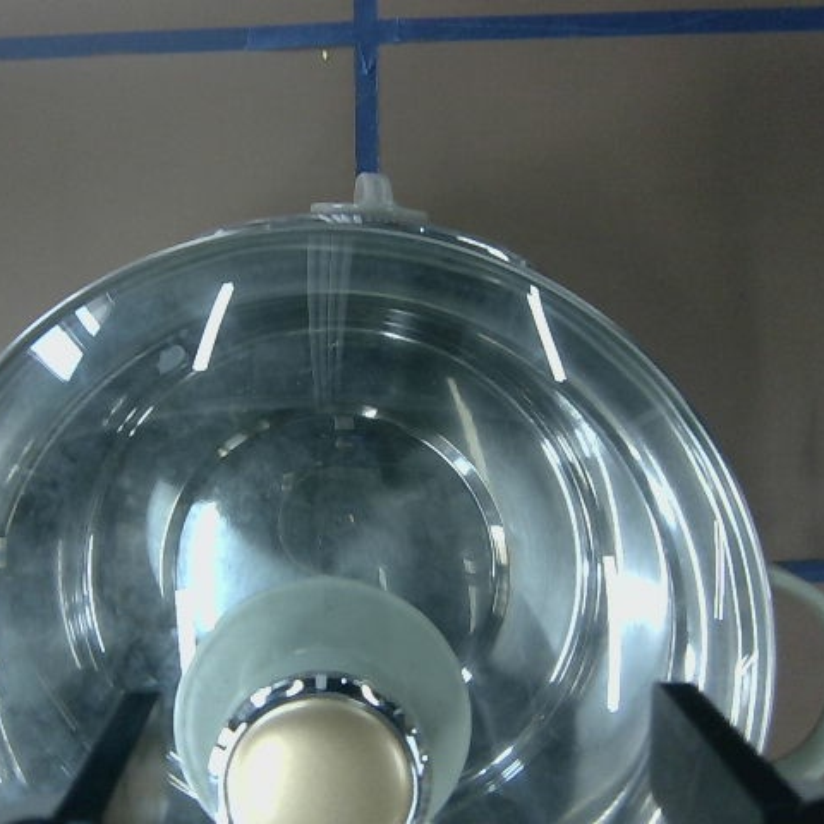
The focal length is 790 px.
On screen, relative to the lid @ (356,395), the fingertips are lower.
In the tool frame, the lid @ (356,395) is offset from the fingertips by 0.7 cm left, 5.2 cm up and 13.8 cm forward.
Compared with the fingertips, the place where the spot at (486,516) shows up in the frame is higher.
